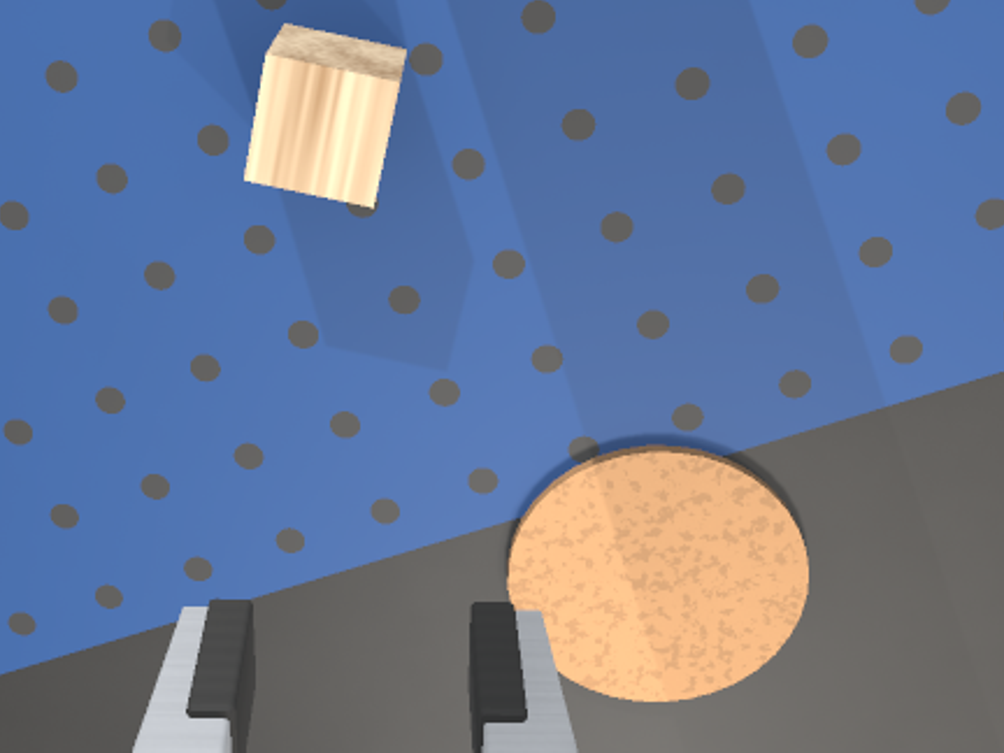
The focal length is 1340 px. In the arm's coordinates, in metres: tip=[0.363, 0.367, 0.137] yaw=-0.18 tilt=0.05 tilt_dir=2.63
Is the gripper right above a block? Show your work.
Block: pixel (324, 115)
Going straight down, the gripper lands at: (426, 126)
Gap right in the image ≈ -0.026 m
Gap up in the image ≈ 0.013 m
Image right, in the arm's axes = (cos(yaw), sin(yaw)) = (cos(-0.18), sin(-0.18)) = (0.984, -0.179)
Image up, in the arm's axes = (-sin(yaw), cos(yaw)) = (0.179, 0.984)
Move = gap right × image right + gap up × image up = -0.026 × (0.984, -0.179) + 0.013 × (0.179, 0.984) = (-0.023, 0.017) m
New position = tip + move = (0.363, 0.367) + (-0.023, 0.017) = (0.340, 0.384) m
Distance to move = √((-0.023)² + 0.017²) = 0.029 m
Lined up (within 0.02 m)? 0.029 ≥ 0.02, so no
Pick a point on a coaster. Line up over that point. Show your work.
Coaster: pixel (661, 572)
Going straight down, the gripper lands at: (426, 126)
Gap right in the image ≈ 0.075 m
Gap up in the image ≈ -0.142 m
Image right, in the arm's axes = (cos(yaw), sin(yaw)) = (cos(-0.18), sin(-0.18)) = (0.984, -0.179)
Image up, in the arm's axes = (-sin(yaw), cos(yaw)) = (0.179, 0.984)
Move = gap right × image right + gap up × image up = 0.075 × (0.984, -0.179) + (-0.142) × (0.179, 0.984) = (0.048, -0.153) m
New position = tip + move = (0.363, 0.367) + (0.048, -0.153) = (0.411, 0.214) m
Distance to move = √(0.048² + (-0.153)²) = 0.160 m
Lined up before the move (within 0.02 m)? 0.160 ≥ 0.02, so no
